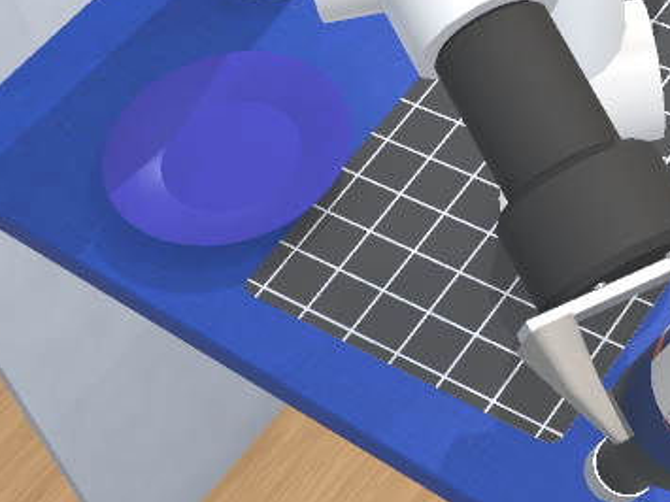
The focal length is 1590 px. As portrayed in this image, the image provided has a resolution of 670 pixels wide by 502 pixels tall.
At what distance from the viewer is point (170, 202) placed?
117.7 centimetres

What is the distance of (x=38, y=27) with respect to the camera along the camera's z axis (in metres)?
1.392

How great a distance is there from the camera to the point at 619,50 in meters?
0.949

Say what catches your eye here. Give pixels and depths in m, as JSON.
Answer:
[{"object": "plate", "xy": [227, 148], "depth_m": 1.203}]

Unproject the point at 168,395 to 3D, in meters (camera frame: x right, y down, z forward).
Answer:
(-0.187, 0.163, 1.793)

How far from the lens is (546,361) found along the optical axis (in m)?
0.617

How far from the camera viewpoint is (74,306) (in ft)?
5.227

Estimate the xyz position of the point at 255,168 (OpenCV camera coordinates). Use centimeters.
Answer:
(-5.9, -6.1, 118.5)

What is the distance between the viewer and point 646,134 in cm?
97.4

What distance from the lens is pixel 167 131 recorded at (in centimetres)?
122.2

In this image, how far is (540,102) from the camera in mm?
637
